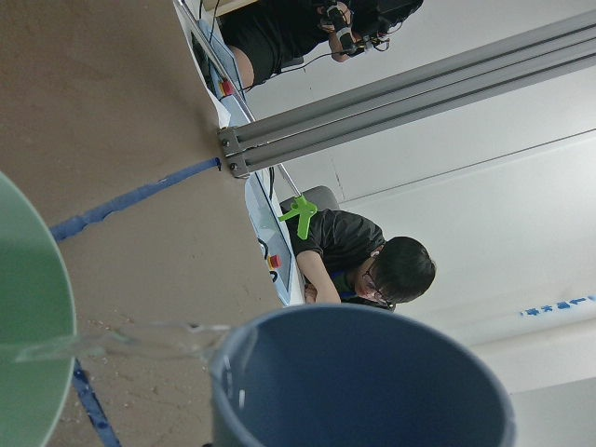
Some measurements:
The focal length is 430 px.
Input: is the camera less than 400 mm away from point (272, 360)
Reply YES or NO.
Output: YES
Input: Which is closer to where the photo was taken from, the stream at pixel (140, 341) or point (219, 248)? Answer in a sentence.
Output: Between the stream at pixel (140, 341) and point (219, 248), the lens is nearest to the stream at pixel (140, 341).
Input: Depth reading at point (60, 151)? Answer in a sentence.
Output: Point (60, 151) appears at a camera distance of 270 mm.
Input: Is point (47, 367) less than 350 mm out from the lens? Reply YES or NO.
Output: YES
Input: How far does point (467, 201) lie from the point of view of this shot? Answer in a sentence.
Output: Point (467, 201) lies at roughly 2519 mm from the camera.
